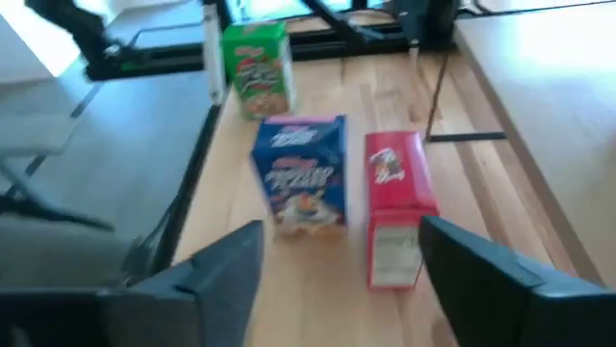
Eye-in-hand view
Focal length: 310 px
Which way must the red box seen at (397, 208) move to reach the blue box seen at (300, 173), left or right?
left
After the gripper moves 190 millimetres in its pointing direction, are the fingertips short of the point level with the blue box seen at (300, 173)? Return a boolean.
false
